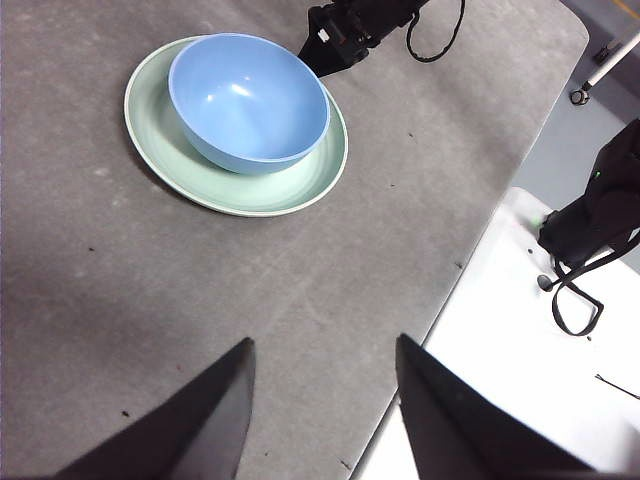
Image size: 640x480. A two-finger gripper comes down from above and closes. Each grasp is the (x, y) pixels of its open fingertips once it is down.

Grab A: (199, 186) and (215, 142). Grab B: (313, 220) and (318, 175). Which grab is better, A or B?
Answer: A

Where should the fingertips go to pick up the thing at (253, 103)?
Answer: [[245, 114], [334, 141]]

